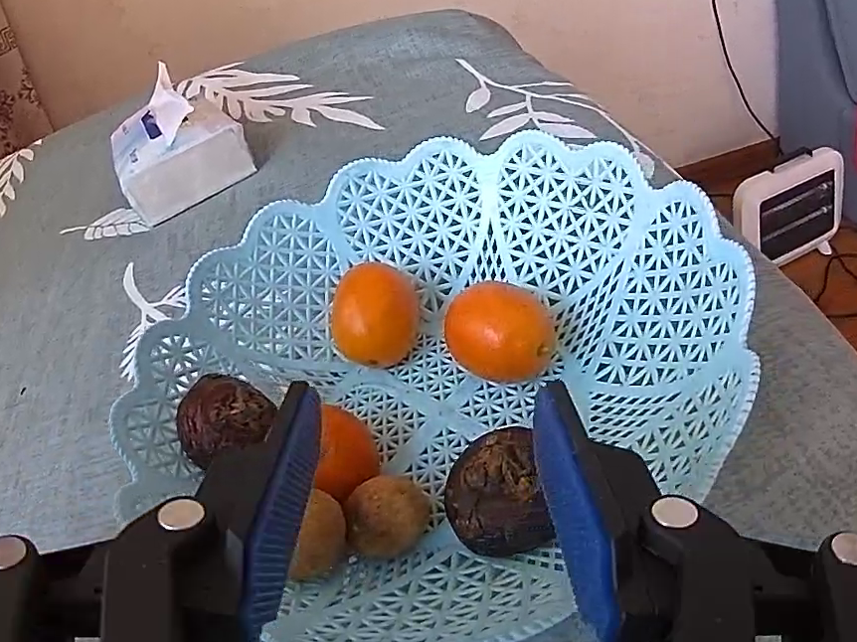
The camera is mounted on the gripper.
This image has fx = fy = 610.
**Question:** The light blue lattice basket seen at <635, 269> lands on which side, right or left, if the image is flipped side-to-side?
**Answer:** left

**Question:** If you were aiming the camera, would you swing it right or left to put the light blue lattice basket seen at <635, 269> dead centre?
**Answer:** right

